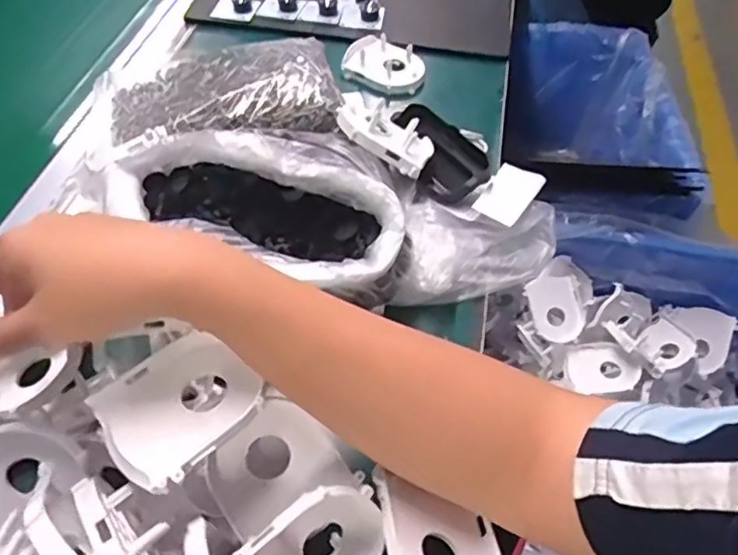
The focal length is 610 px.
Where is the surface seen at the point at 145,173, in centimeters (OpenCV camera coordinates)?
(-16.8, -7.8, 45.7)

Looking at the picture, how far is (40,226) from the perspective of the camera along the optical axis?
0.281 m

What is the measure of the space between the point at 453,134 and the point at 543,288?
0.288 m

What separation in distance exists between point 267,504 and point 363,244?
19.5cm

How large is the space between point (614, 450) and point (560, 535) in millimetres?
56

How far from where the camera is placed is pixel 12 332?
274 mm

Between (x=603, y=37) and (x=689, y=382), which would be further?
(x=603, y=37)

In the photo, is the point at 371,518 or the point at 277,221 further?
the point at 277,221

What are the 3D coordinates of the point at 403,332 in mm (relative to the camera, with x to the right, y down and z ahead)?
(18, 29, 317)

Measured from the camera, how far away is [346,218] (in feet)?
1.493

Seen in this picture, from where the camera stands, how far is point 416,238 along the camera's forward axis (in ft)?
1.476

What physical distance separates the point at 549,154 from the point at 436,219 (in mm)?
735

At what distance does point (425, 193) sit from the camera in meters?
0.498

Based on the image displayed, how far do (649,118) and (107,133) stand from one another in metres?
0.726

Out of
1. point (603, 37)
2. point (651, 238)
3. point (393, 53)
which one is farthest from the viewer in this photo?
point (603, 37)

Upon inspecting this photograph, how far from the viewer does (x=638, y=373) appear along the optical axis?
2.251 feet

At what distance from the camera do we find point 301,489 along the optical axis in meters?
0.325

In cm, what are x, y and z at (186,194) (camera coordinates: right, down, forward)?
(-14.0, -6.3, 46.6)

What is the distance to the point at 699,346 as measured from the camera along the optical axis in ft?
2.420

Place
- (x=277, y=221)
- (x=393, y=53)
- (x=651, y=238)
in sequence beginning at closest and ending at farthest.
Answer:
(x=277, y=221)
(x=393, y=53)
(x=651, y=238)

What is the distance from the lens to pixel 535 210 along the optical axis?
0.484 metres

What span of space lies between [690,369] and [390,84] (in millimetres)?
489

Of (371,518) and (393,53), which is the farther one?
(393,53)
